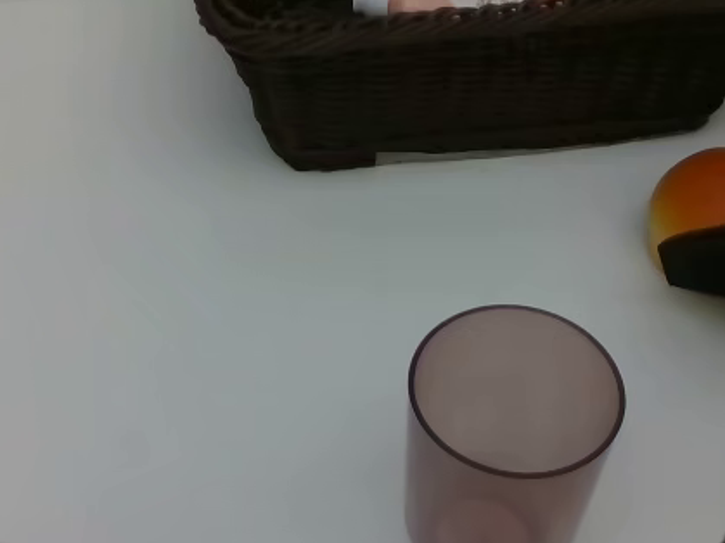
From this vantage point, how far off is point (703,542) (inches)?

~16.0 in.

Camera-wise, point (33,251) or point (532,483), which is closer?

Point (532,483).

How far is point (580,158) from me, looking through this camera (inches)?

~21.7 in.

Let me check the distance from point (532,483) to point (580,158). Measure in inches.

~10.7 in.

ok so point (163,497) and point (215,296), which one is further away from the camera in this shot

Point (215,296).

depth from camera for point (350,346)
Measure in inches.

~18.3 in.

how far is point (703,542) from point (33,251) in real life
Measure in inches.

~12.7 in.

